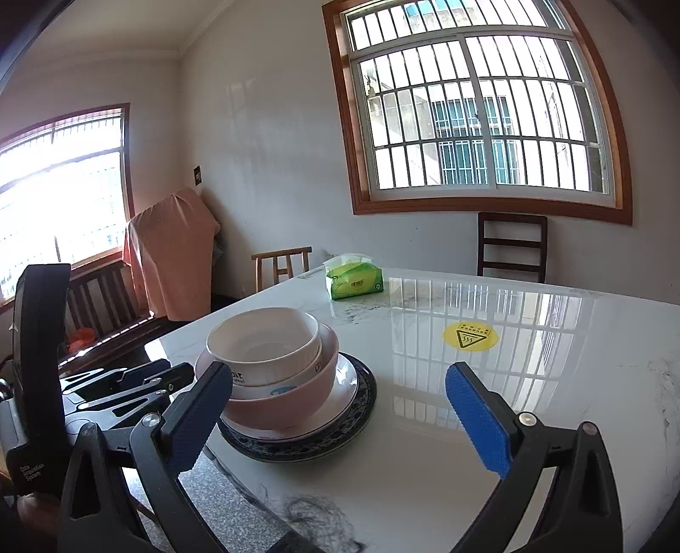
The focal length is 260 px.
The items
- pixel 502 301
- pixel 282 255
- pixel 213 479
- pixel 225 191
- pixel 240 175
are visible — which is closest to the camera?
pixel 213 479

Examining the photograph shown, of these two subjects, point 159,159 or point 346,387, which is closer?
point 346,387

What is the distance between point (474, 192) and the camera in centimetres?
110.3

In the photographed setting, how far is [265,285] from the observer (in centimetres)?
192.5

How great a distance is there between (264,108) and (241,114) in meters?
0.293

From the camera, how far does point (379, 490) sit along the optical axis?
7.03 inches

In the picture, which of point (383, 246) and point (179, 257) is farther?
point (179, 257)

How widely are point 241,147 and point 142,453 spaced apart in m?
2.185

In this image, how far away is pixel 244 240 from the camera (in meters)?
2.070

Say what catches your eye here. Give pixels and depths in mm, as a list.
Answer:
- white plate (340,394): 262 mm
- white bowl (264,340): 285 mm

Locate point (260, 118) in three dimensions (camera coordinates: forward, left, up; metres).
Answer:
(1.551, 0.573, 1.239)

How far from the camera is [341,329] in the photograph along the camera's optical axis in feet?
1.580

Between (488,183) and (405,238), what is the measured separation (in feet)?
1.737

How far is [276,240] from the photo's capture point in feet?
6.078

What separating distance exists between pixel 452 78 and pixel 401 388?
5.101 feet

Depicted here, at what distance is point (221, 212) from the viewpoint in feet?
7.069

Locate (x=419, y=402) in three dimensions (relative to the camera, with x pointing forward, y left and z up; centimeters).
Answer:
(27.8, -9.5, -13.3)

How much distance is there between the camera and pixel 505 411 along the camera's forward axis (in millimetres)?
70
